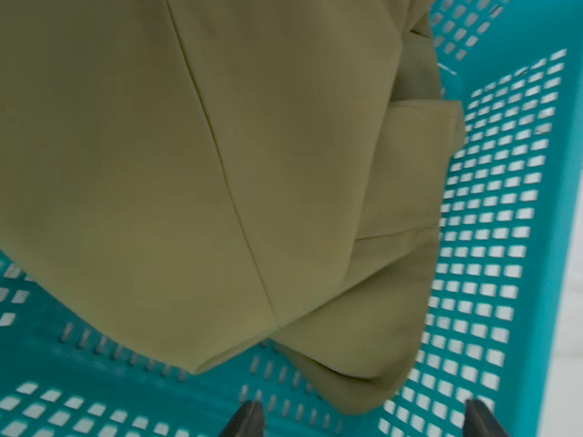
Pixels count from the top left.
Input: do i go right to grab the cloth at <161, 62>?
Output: Nope.
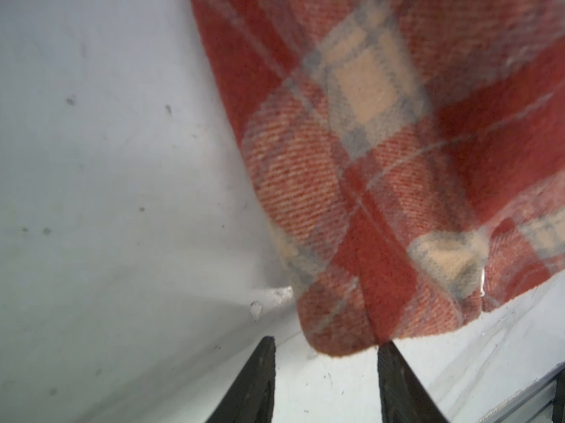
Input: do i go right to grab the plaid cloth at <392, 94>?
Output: Yep.
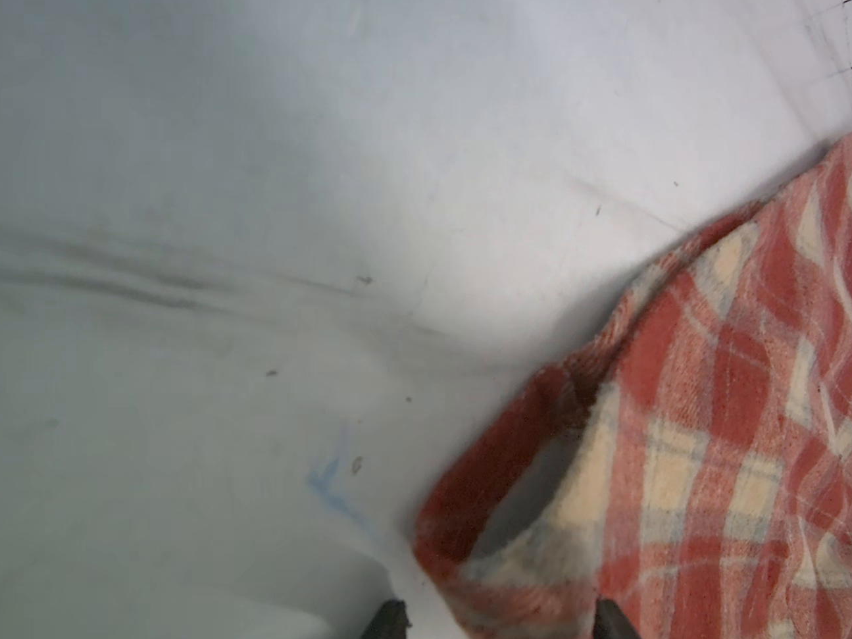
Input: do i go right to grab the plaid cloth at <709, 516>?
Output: Yep.
